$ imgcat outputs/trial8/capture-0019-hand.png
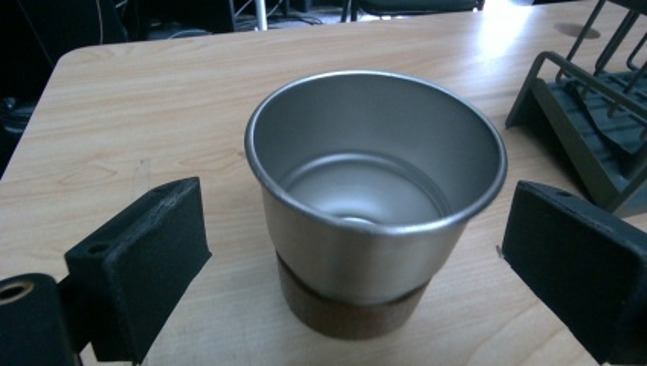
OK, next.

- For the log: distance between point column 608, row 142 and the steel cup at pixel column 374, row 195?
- 0.150 m
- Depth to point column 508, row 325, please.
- 0.145 m
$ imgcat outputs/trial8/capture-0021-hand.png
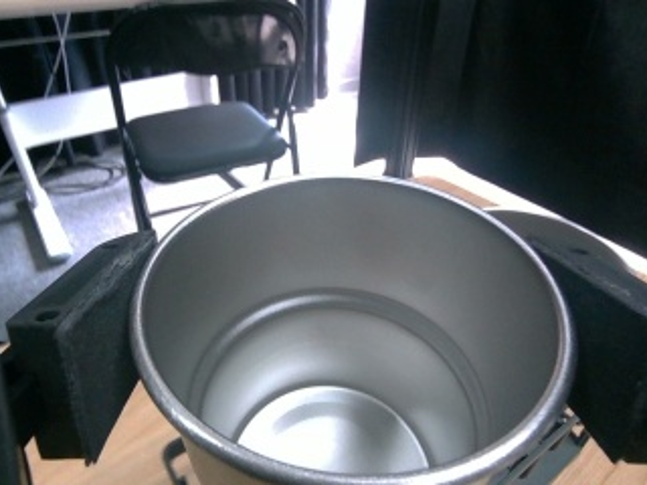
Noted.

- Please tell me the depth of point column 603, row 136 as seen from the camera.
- 1.252 m
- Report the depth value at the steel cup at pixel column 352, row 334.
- 0.130 m
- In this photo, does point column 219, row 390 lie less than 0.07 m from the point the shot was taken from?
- no
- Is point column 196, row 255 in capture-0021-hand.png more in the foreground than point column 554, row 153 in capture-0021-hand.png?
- yes
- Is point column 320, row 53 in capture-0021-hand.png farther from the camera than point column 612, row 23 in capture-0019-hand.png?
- yes
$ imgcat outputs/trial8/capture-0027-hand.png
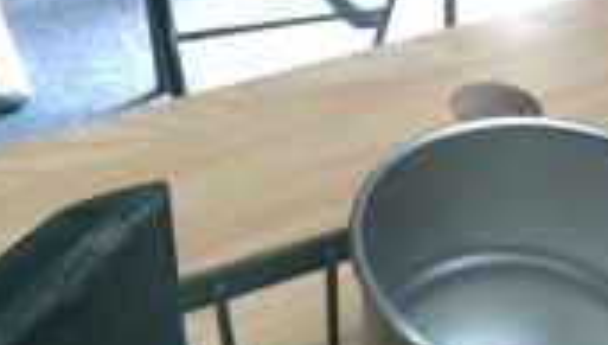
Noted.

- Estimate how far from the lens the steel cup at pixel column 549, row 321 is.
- 0.182 m
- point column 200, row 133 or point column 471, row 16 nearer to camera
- point column 200, row 133
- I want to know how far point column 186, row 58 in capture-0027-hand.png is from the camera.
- 1.630 m
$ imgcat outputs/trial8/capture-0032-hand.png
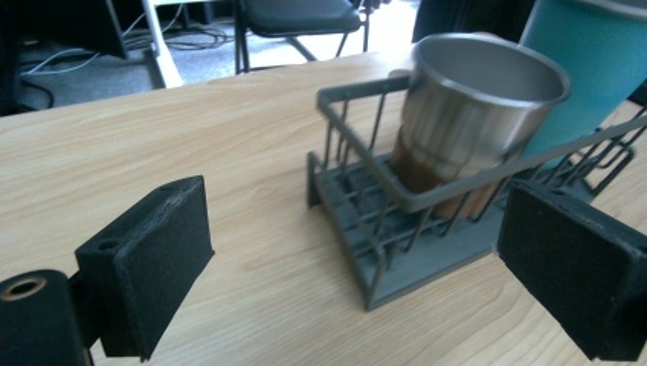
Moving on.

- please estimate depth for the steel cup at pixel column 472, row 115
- 0.149 m
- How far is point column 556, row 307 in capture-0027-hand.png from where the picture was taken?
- 0.182 m
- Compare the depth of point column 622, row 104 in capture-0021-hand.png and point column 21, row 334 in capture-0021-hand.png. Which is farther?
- point column 622, row 104 in capture-0021-hand.png
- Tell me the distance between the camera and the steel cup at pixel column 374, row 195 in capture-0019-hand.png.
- 0.159 m
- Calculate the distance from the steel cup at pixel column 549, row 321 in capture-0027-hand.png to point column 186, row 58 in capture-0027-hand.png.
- 1.500 m
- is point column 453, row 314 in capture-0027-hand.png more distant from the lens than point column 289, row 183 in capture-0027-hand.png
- no
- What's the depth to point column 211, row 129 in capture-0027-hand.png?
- 0.396 m
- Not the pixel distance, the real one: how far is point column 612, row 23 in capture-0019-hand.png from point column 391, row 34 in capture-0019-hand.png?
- 0.284 m
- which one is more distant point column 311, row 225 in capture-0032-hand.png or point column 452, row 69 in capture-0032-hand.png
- point column 311, row 225 in capture-0032-hand.png
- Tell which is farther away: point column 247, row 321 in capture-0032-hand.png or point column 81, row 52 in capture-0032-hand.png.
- point column 81, row 52 in capture-0032-hand.png
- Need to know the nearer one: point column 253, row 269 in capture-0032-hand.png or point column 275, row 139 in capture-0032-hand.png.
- point column 253, row 269 in capture-0032-hand.png
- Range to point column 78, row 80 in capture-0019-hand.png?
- 0.280 m
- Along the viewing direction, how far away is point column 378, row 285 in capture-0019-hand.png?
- 0.101 m
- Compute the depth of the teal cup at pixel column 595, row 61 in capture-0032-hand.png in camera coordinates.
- 0.182 m
